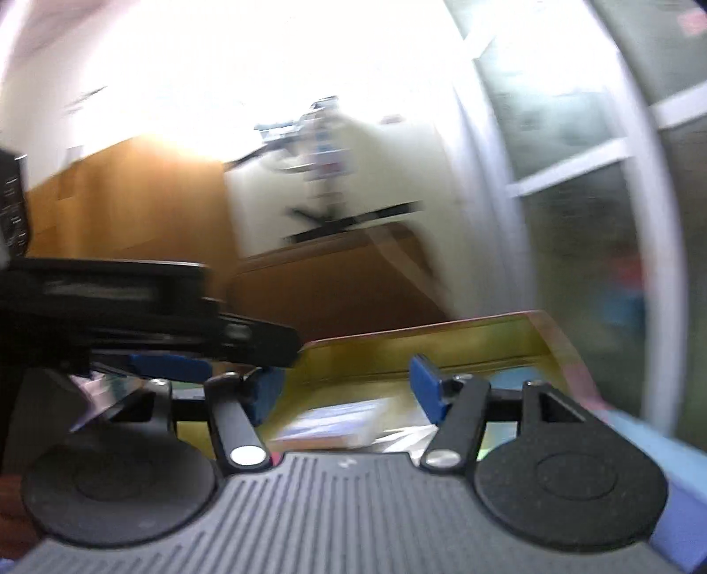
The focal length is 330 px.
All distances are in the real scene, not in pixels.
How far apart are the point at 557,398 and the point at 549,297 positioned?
460mm

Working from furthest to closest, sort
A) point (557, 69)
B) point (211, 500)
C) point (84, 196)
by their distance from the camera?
point (84, 196) → point (557, 69) → point (211, 500)

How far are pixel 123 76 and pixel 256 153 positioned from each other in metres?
0.435

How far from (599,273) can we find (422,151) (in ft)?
1.252

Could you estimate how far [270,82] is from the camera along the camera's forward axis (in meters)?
0.550

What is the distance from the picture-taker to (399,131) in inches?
22.34

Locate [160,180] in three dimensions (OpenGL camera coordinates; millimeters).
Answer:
(-345, 196, -529)

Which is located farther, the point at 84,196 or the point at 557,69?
the point at 84,196

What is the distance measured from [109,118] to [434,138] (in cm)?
69.4

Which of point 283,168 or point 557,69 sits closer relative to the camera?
point 557,69

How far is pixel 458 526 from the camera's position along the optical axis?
0.128 feet

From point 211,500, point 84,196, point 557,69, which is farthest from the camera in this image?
point 84,196

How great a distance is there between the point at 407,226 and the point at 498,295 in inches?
8.12

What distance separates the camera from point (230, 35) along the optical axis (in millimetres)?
540

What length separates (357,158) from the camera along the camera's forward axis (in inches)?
22.15

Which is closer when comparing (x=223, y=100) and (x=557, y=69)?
(x=557, y=69)

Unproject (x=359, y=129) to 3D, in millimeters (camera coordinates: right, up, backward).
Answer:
(28, 287, -563)

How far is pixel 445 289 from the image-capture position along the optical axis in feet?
1.852

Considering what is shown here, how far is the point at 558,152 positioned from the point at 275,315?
1.575 feet

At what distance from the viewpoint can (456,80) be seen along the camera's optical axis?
0.514 meters

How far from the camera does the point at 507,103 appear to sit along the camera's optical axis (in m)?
0.413

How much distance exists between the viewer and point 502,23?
0.336 meters

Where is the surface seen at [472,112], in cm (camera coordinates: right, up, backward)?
(23.2, 31.3, -51.0)
